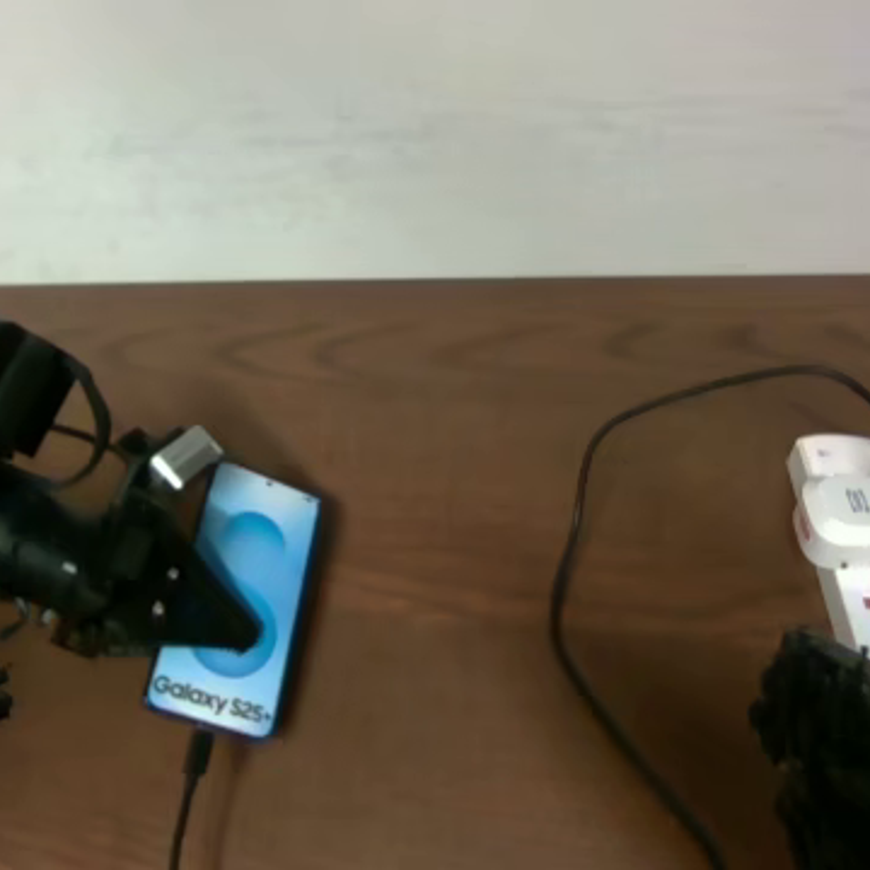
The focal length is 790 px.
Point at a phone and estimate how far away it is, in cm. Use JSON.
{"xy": [218, 687], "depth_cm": 42.7}
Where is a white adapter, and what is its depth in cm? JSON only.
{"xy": [861, 528], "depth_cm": 42.4}
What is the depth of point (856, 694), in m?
0.08
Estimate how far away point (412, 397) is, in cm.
62.7
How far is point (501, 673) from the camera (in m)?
0.46
